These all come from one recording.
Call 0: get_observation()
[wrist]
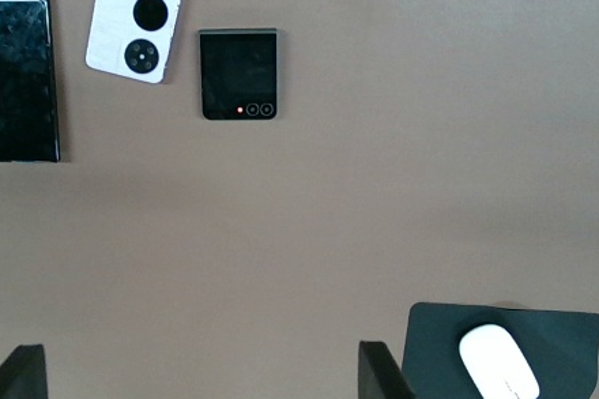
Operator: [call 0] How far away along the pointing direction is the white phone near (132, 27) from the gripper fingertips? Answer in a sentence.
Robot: For the fingertips to be even with the white phone near (132, 27), the arm must advance 328 mm.
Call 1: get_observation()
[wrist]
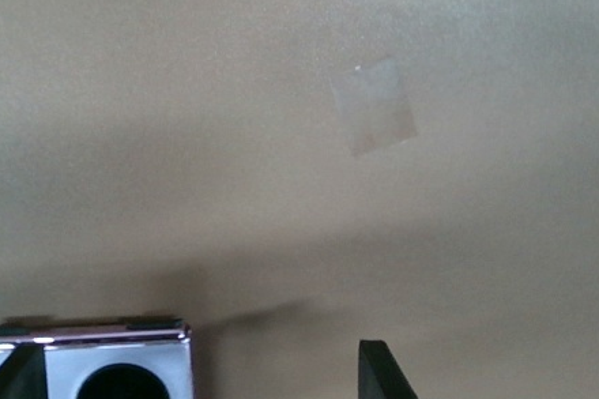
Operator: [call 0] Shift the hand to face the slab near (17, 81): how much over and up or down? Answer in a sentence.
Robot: The end effector points straight at the slab near (17, 81) after shifting 201 mm to the left and 101 mm up.
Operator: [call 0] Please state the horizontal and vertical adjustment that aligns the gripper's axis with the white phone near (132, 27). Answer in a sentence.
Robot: Aiming the tool tip at the white phone near (132, 27) without moving forward requires 86 mm to the left and 147 mm up.
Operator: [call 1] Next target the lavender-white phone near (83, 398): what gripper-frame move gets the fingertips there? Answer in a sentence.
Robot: Using the gripper's own axes, the move from the fingertips to the lavender-white phone near (83, 398) is 41 mm to the left, 20 mm down and 9 mm forward.
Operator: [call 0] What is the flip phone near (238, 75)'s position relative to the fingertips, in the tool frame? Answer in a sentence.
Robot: In gripper coordinates, the offset from the fingertips to the flip phone near (238, 75) is 10 mm to the right, 105 mm up and 338 mm forward.
